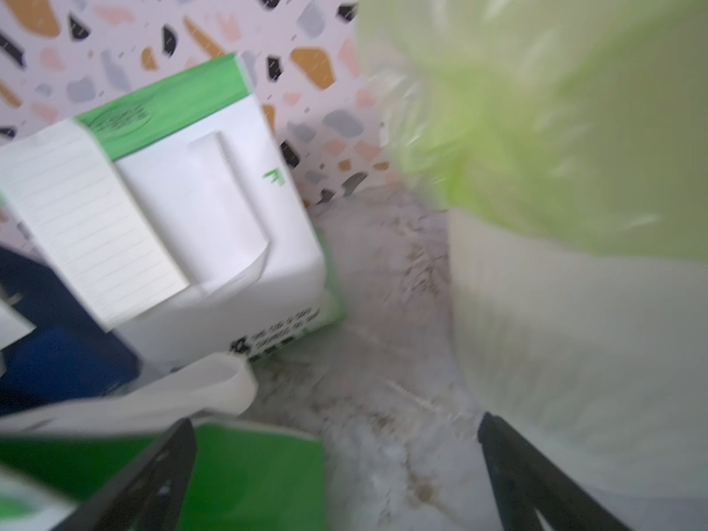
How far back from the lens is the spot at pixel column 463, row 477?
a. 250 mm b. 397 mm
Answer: a. 250 mm
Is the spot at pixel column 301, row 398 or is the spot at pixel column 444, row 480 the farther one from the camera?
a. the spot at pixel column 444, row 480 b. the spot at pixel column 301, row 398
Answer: b. the spot at pixel column 301, row 398
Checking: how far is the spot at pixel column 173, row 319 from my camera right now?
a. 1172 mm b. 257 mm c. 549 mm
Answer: b. 257 mm
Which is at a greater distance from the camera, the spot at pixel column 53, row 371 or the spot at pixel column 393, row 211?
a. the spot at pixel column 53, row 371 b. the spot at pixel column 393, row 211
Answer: b. the spot at pixel column 393, row 211
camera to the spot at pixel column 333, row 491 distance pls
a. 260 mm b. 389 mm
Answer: a. 260 mm
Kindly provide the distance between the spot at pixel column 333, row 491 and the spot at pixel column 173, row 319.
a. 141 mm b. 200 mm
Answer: b. 200 mm
